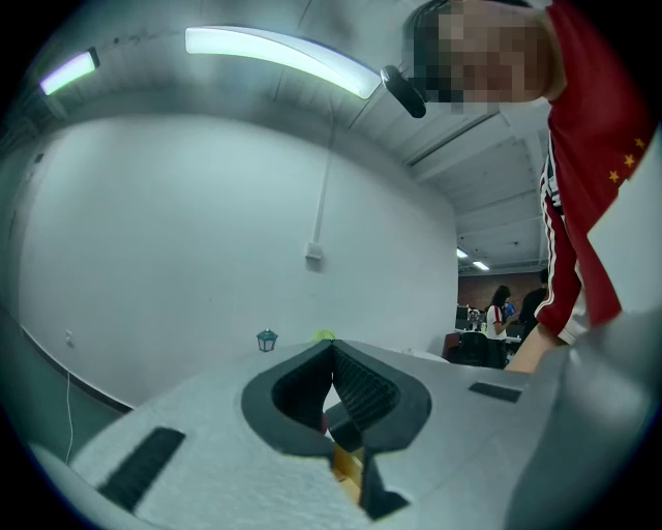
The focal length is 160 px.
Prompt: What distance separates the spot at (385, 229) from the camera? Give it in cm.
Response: 126.0

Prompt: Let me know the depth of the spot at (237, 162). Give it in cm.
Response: 82.1

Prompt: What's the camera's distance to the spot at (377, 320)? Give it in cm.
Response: 112.0

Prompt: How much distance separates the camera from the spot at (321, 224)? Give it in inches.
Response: 40.2

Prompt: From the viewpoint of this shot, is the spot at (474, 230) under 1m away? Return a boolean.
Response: false

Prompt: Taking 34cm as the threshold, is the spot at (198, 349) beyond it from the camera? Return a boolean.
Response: true

